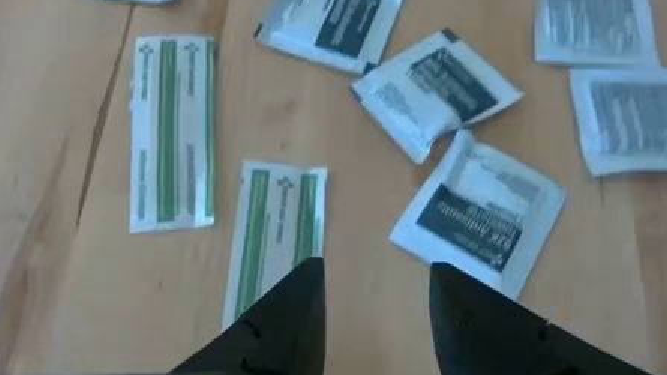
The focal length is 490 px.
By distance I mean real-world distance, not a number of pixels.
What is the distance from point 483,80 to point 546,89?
0.093 ft

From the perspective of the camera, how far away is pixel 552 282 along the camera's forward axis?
182mm

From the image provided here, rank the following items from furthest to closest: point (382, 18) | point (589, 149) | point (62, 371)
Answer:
point (382, 18), point (589, 149), point (62, 371)

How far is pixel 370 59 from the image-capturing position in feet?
0.709

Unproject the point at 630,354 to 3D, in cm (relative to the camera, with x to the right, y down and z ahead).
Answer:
(10.8, 6.1, 17.3)

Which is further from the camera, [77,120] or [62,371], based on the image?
[77,120]

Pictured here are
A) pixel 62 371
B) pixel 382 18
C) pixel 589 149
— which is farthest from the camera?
pixel 382 18

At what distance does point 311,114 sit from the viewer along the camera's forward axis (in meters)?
0.208

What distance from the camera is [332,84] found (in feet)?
0.697

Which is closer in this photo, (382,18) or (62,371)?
(62,371)

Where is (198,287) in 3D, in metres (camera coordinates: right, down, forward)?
(-0.051, 0.038, 0.182)

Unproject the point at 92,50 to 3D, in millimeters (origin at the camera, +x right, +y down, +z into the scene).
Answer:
(-109, -62, 219)

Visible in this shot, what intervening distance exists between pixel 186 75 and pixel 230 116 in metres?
0.028

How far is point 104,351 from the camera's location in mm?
175

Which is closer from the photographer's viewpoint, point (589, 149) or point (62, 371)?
point (62, 371)

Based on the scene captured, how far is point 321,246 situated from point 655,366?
5.08 inches

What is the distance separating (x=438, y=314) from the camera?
3.81 inches

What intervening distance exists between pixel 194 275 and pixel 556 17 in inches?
7.71

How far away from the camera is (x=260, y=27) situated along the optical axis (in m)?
0.220

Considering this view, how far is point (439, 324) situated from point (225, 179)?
4.90 inches

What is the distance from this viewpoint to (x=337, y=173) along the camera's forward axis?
19.8 cm

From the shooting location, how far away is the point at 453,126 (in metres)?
0.201

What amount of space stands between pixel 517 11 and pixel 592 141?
2.80 inches
